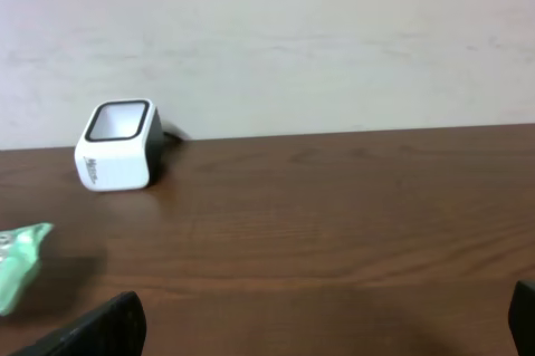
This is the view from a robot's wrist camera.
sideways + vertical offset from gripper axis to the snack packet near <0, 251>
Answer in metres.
It's 0.235 metres to the left and 0.081 metres down.
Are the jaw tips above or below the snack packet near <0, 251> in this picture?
In the picture, the jaw tips are below the snack packet near <0, 251>.
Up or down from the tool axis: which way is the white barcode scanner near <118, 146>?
Shift down.
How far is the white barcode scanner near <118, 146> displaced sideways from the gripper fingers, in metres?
0.244 metres to the left, roughly.
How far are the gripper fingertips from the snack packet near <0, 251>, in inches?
Something like 11.4 inches.
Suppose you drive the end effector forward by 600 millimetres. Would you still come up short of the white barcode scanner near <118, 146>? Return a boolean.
false
